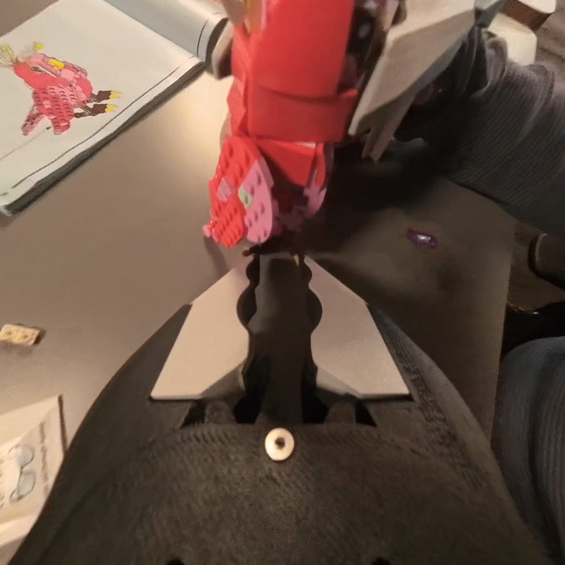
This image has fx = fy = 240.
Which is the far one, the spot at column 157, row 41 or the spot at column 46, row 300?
spot at column 157, row 41
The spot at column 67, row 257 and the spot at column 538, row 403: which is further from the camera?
spot at column 538, row 403
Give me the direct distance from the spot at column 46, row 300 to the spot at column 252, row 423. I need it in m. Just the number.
0.141
